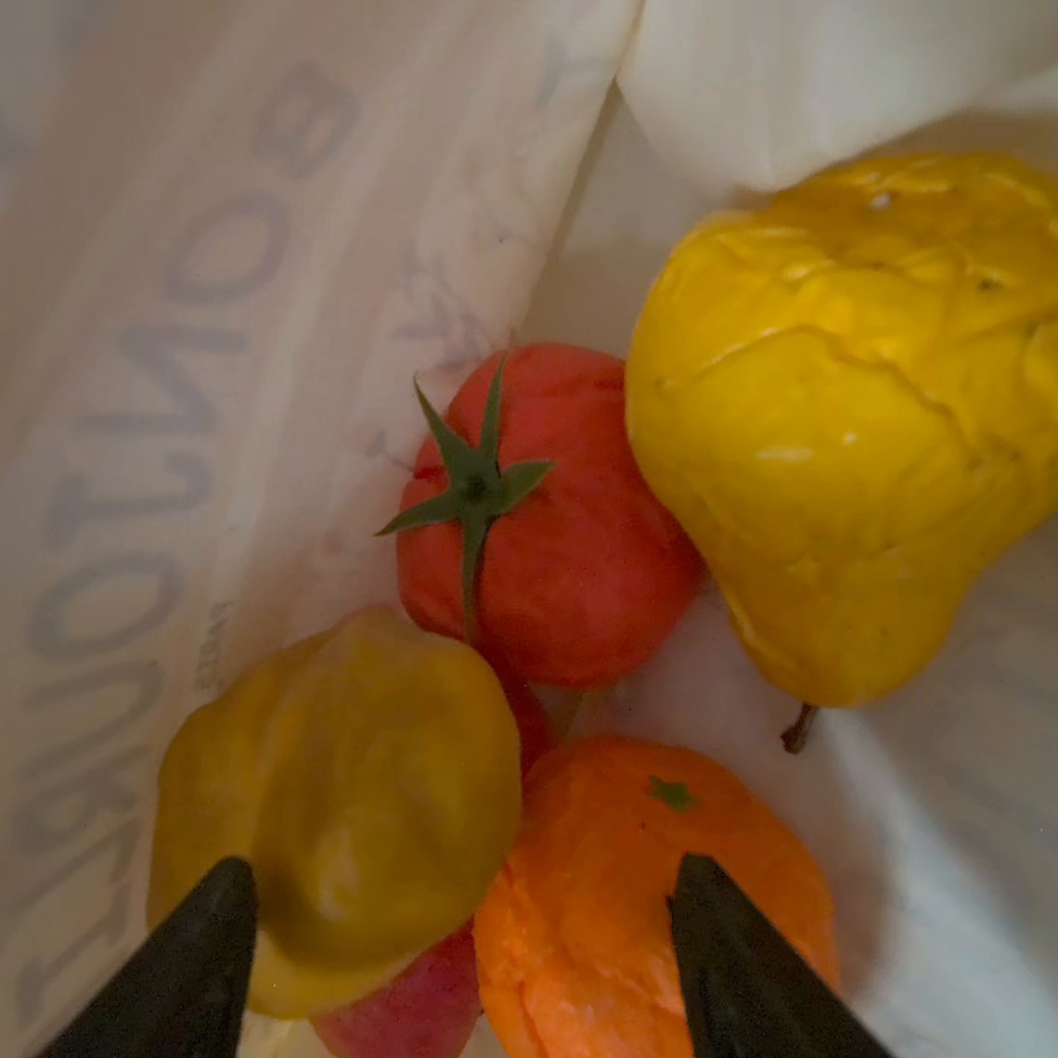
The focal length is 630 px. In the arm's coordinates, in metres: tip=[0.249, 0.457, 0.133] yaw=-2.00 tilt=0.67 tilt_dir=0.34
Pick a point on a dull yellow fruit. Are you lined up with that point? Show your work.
Dull yellow fruit: pixel (352, 801)
Spot straight below the gripper: (525, 819)
Error right in the image ≈ -0.021 m
Error up in the image ≈ 0.008 m
Image right, in the arm's axes = (cos(yaw), sin(yaw)) = (cos(-2.00), sin(-2.00)) = (-0.416, -0.909)
Image up, in the arm's axes = (-sin(yaw), cos(yaw)) = (0.909, -0.416)
Move = error right × image right + error up × image up = -0.021 × (-0.416, -0.909) + 0.008 × (0.909, -0.416) = (0.016, 0.016) m
Goal = tip + move = (0.249, 0.457) + (0.016, 0.016) = (0.265, 0.473) m
Distance to move = √(0.016² + 0.016²) = 0.023 m
Lined up (within 0.02 m)? 0.023 ≥ 0.02, so no
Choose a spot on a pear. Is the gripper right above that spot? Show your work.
Pear: pixel (883, 405)
Spot straight below the gripper: (525, 819)
Error right in the image ≈ 0.056 m
Error up in the image ≈ 0.066 m
Image right, in the arm's axes = (cos(yaw), sin(yaw)) = (cos(-2.00), sin(-2.00)) = (-0.416, -0.909)
Image up, in the arm's axes = (-sin(yaw), cos(yaw)) = (0.909, -0.416)
Move = error right × image right + error up × image up = 0.056 × (-0.416, -0.909) + 0.066 × (0.909, -0.416) = (0.037, -0.078) m
Goal = tip + move = (0.249, 0.457) + (0.037, -0.078) = (0.286, 0.379) m
Distance to move = √(0.037² + (-0.078)²) = 0.086 m
Lined up (within 0.02 m)? 0.086 ≥ 0.02, so no
